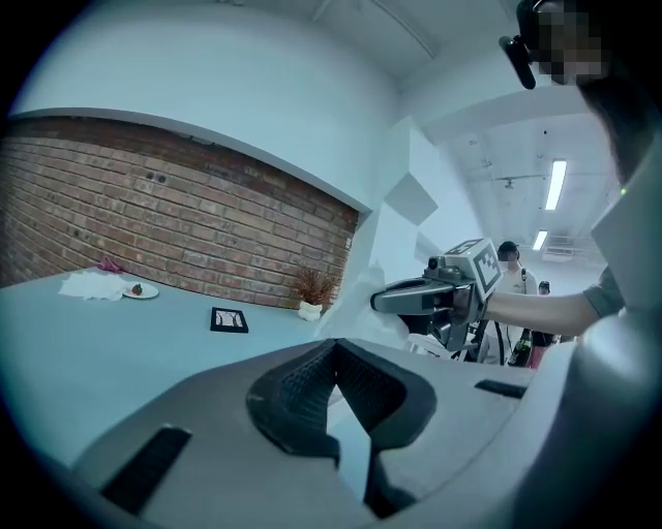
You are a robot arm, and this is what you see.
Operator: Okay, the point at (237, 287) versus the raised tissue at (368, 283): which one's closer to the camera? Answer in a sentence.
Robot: Between the point at (237, 287) and the raised tissue at (368, 283), the one more in the foreground is the raised tissue at (368, 283).
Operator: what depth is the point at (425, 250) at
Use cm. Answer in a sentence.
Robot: The range from the camera to the point at (425, 250) is 146.0 cm.
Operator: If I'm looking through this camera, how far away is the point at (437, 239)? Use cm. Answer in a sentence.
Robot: The distance from the camera to the point at (437, 239) is 134.1 cm.
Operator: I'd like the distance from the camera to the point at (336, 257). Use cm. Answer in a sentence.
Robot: The distance between the lens and the point at (336, 257) is 94.1 cm.
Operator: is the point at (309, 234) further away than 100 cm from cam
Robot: no
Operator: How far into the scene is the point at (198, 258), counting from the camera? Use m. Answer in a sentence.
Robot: In this image, the depth of the point at (198, 258) is roughly 0.563 m.
